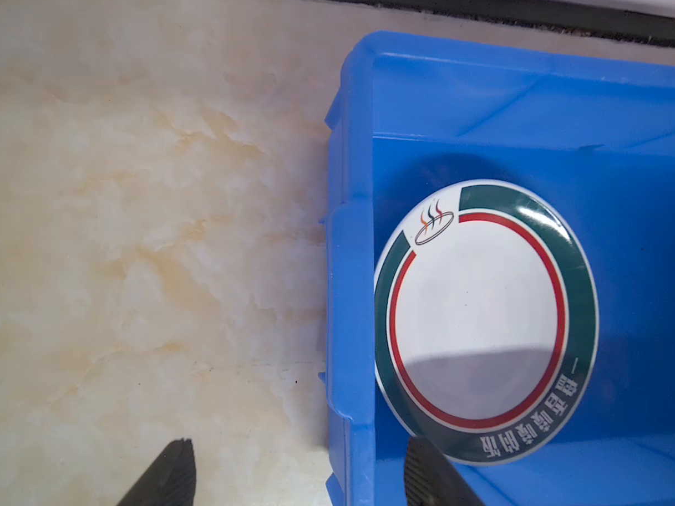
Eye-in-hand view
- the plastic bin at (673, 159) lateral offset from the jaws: 33 centimetres to the right
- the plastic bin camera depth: 32 centimetres
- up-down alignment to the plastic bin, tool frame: 1 centimetre up
